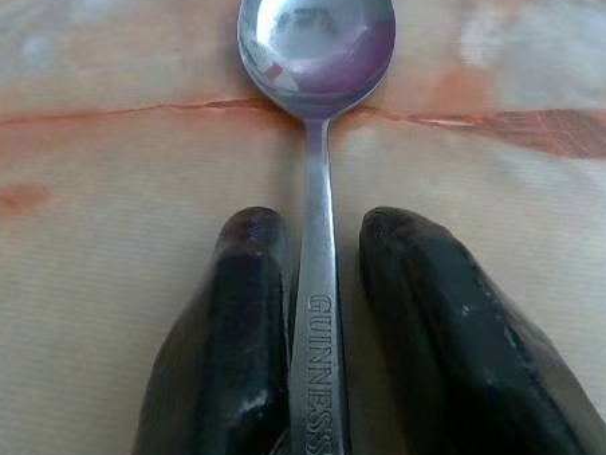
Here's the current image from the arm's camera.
Judging from the image, how far is the spot at pixel column 61, row 117 from the silver spoon seen at column 315, row 22? A rough figure will do.
0.07 metres
